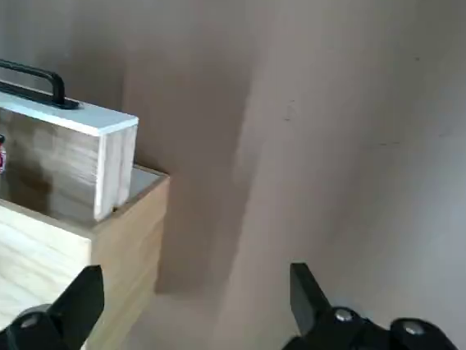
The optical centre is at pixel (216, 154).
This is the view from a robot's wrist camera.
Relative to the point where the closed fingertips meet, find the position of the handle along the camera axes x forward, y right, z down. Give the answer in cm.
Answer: [21.1, -17.6, -11.8]
